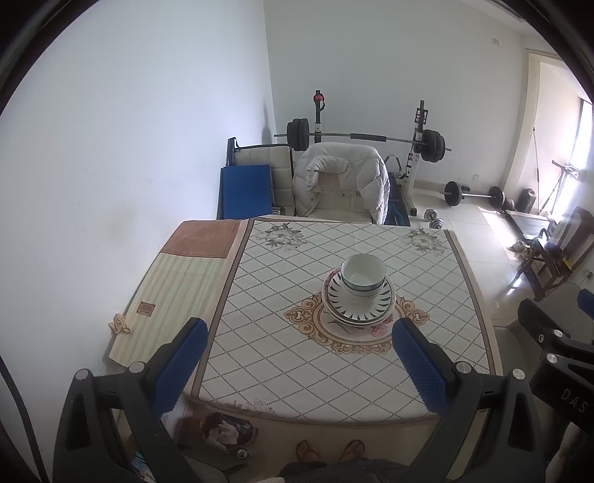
the table at x=297, y=372 camera range ... 49 cm.
depth reading for the white jacket at x=341, y=182 ... 129 cm.
further back: the striped mat at x=167, y=297 or the point at x=289, y=345 ... The striped mat at x=167, y=297.
camera range to the crumpled scrap at x=120, y=323 ... 56 cm.
depth to the point at x=149, y=121 ... 61 cm.
